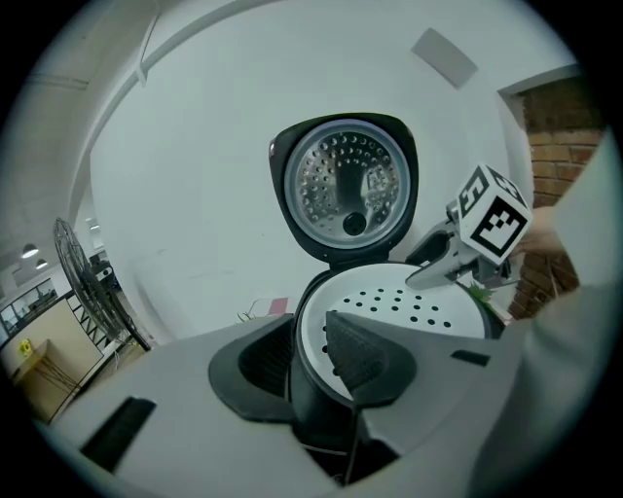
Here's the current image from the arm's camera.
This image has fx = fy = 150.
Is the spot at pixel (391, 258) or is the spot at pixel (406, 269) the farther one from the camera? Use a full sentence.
Ranking the spot at pixel (391, 258) and the spot at pixel (406, 269) by depth, the farther comes out as the spot at pixel (391, 258).
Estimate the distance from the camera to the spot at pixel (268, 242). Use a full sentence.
The spot at pixel (268, 242) is at a depth of 48.1 cm.
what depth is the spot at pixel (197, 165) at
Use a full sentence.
The camera is separated from the spot at pixel (197, 165) by 40.5 cm.
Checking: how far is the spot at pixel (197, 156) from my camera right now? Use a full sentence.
From the lens, the spot at pixel (197, 156) is about 39.4 cm away.
